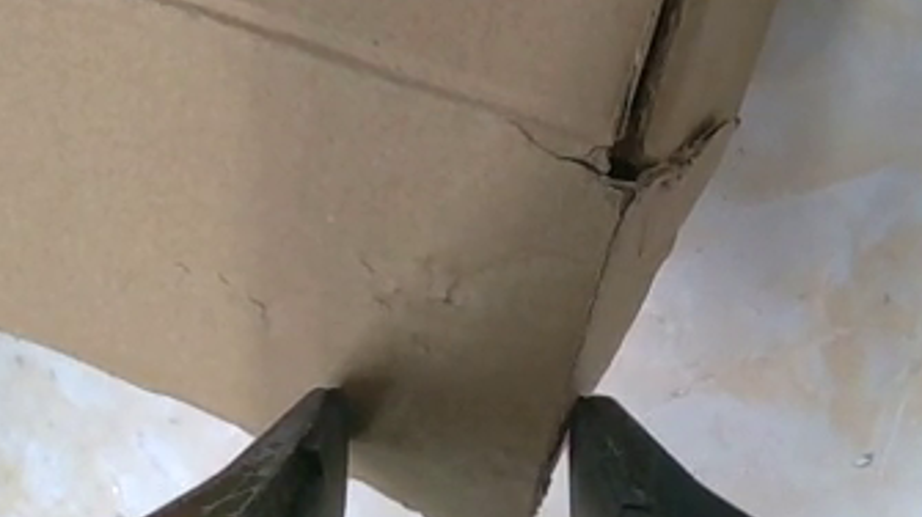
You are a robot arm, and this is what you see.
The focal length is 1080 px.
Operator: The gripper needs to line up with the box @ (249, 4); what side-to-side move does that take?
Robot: 0.9 inches left.
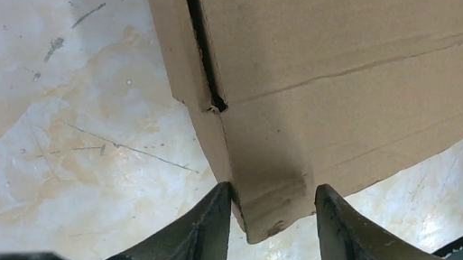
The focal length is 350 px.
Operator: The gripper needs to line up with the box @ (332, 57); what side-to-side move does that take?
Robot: 0.8 inches right.
